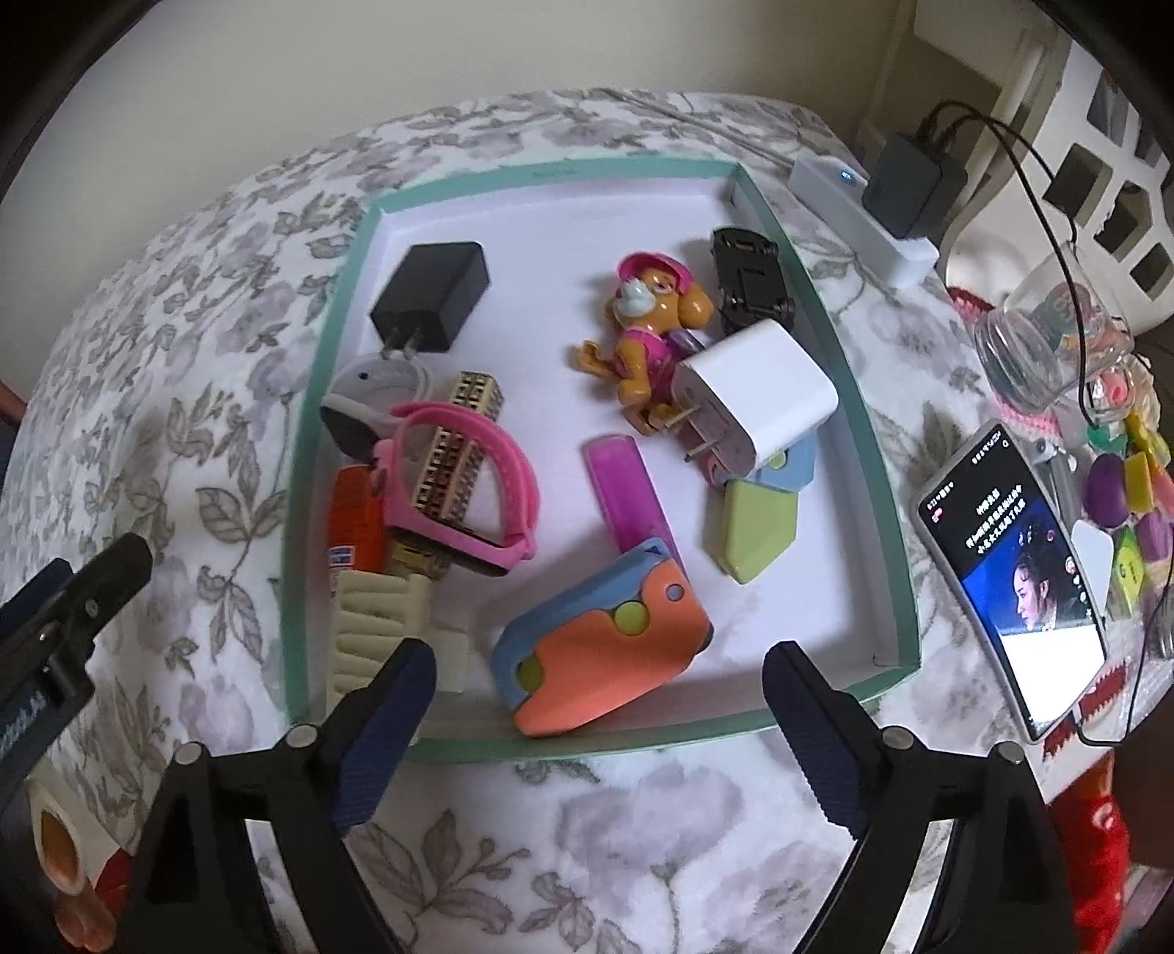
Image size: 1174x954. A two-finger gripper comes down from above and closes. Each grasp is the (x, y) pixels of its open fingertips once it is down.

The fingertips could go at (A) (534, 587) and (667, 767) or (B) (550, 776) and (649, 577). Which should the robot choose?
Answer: A

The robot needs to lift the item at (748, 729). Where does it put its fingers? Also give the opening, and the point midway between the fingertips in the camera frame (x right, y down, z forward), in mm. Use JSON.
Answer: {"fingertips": [[508, 594], [616, 778]], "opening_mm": 77, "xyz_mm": [-12, 60, 150]}

